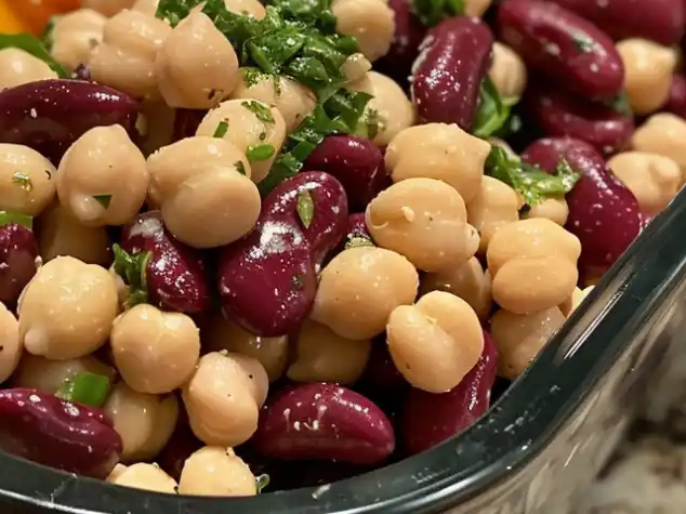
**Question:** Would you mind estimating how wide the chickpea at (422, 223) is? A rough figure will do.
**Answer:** 1 cm.

